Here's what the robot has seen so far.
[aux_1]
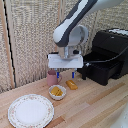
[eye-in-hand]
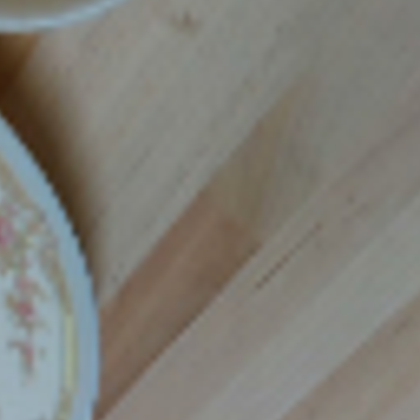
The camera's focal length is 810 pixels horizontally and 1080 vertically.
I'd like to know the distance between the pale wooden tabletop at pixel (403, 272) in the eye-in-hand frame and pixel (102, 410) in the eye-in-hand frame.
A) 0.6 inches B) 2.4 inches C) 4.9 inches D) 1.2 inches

C) 4.9 inches

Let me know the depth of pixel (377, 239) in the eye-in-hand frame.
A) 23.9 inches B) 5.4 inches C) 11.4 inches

C) 11.4 inches

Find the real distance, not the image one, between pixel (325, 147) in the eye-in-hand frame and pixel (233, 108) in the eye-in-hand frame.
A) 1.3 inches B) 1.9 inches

A) 1.3 inches

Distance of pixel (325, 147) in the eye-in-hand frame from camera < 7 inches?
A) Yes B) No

B) No

